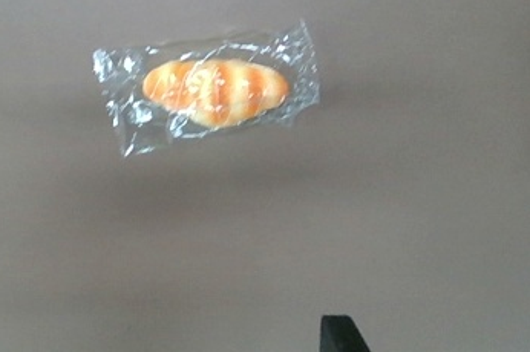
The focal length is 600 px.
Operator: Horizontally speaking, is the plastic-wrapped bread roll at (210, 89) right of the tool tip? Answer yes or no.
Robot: yes
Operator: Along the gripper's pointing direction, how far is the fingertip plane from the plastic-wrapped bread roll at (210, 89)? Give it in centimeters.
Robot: 38.4
